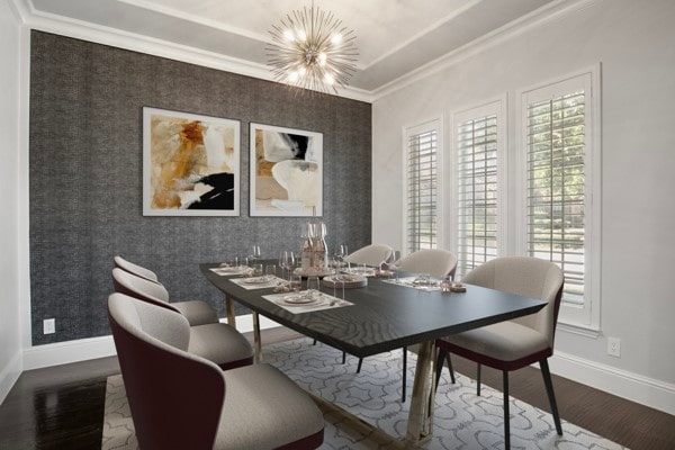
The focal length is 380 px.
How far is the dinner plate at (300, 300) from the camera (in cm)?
169.9
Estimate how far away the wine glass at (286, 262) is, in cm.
229.1
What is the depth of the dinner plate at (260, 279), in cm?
227.0
